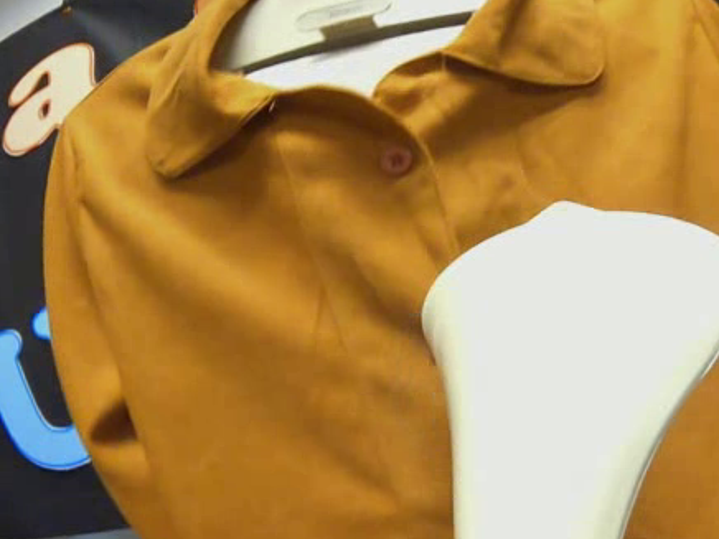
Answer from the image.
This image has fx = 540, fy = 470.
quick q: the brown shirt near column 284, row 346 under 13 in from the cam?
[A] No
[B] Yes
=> B
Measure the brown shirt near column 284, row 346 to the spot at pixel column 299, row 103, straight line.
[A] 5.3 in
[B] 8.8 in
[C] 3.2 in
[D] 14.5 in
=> A
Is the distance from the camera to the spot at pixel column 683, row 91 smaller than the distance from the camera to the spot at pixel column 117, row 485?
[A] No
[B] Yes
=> B
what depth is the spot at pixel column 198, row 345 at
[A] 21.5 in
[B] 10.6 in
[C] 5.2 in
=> B
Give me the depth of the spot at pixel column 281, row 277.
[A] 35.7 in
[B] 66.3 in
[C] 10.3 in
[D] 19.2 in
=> C
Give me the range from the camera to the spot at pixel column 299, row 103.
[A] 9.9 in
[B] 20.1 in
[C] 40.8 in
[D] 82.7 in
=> A
